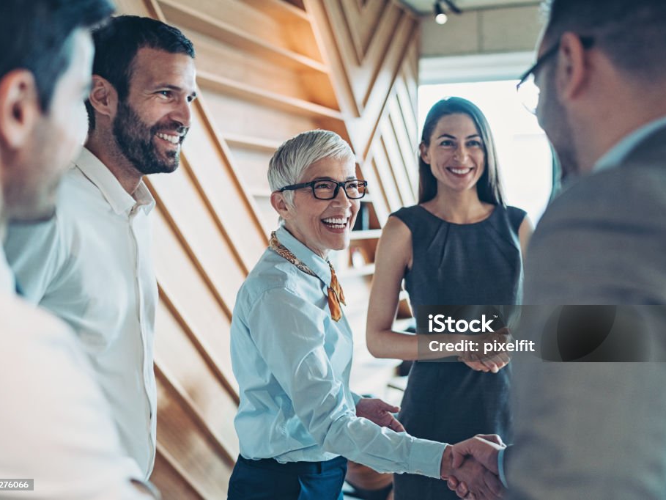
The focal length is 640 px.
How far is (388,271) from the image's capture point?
6.09 feet

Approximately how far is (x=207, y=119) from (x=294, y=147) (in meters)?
1.25

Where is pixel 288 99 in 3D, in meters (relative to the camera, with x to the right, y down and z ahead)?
(-0.25, -0.83, 3.54)

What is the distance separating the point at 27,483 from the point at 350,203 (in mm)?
1197

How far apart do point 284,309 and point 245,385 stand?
0.78ft

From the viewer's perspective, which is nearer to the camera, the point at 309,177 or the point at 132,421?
the point at 132,421

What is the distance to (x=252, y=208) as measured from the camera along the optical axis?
3.07 metres

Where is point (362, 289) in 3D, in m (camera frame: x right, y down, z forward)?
(0.21, 0.28, 4.56)

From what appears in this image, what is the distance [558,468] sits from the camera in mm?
595

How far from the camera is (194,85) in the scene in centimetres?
153

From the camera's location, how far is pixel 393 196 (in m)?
5.17

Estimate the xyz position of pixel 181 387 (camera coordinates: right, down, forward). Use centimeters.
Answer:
(-57, 52, 244)

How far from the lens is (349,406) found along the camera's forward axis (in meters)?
1.45

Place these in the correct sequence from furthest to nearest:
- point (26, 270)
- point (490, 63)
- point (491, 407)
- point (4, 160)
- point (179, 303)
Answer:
point (490, 63)
point (179, 303)
point (491, 407)
point (26, 270)
point (4, 160)

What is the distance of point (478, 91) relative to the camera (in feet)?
18.4

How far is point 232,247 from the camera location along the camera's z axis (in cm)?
292

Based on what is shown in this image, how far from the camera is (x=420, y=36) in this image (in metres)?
5.65

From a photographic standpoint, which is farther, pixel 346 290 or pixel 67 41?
pixel 346 290

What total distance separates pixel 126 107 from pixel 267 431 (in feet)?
2.52

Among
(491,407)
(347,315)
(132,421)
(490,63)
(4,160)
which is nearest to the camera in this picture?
(4,160)

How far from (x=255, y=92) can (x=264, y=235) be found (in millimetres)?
723

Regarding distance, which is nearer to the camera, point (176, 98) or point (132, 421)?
point (132, 421)

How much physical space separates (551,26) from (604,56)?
94mm
